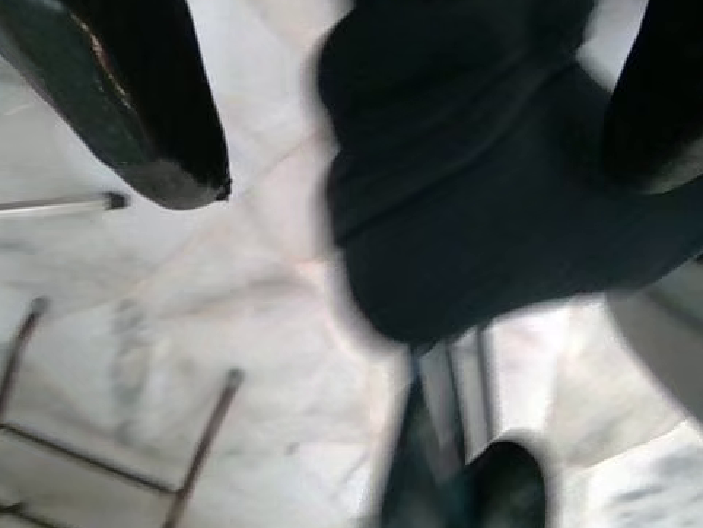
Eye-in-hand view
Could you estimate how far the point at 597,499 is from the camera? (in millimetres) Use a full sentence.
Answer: The distance from the camera to the point at 597,499 is 1007 millimetres.
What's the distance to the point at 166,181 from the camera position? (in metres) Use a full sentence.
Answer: Seen from the camera, the point at 166,181 lies at a depth of 0.084 metres.
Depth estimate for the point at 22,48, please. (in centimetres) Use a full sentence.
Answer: From where the picture was taken, the point at 22,48 is about 6.1 centimetres away.
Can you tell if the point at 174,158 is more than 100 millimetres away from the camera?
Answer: No
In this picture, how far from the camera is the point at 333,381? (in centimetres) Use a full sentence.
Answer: The camera is separated from the point at 333,381 by 103.7 centimetres.
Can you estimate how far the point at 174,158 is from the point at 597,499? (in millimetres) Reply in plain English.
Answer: Straight-line distance, the point at 597,499 to the point at 174,158: 1116 millimetres.
